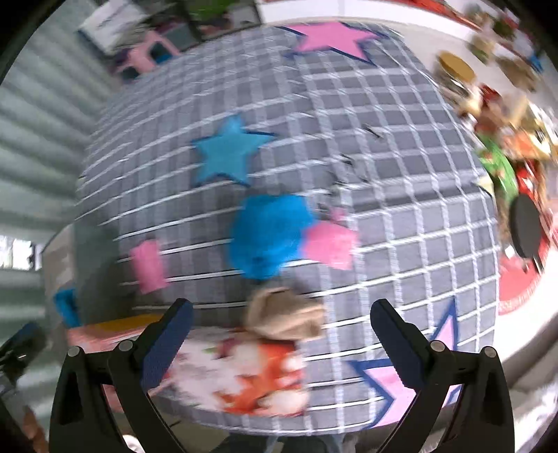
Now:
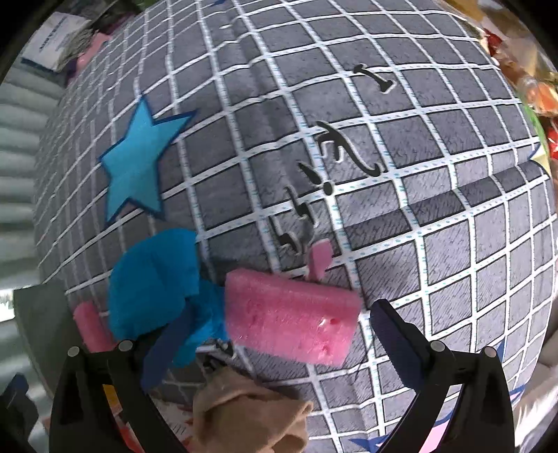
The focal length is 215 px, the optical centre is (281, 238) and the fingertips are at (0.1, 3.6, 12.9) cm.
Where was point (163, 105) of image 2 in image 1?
[248, 123]
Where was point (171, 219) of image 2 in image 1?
[253, 189]
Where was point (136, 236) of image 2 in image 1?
[223, 196]
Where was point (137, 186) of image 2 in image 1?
[231, 167]
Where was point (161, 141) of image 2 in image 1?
[249, 144]
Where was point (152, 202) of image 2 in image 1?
[242, 178]
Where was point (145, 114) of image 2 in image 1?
[235, 124]
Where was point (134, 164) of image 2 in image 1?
[228, 154]
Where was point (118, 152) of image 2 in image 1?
[213, 143]
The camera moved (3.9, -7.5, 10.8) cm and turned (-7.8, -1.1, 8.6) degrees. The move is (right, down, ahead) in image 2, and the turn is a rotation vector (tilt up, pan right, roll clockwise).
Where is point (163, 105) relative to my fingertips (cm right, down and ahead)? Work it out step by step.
Match in image 1: (248, 123)
Lens distortion: too large to triangulate
Depth by eye ≈ 13.6 cm
Right of the camera ≈ -10.0 cm
Down from the camera ≈ -11.2 cm
Offset = (right, down, depth) - fingertips = (-10.0, -11.2, 13.6) - (0.1, 3.6, 12.9) = (-10.1, -14.8, 0.7) cm
Between the fingers? no
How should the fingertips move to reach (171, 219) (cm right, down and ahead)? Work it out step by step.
Match in image 1: (253, 189)
Lens distortion: too large to triangulate
Depth by eye ≈ 13.7 cm
Right of the camera ≈ -7.8 cm
Down from the camera ≈ -1.3 cm
Offset = (right, down, depth) - fingertips = (-7.8, -1.3, 13.7) - (0.1, 3.6, 12.9) = (-7.9, -4.9, 0.8) cm
Between the fingers? no
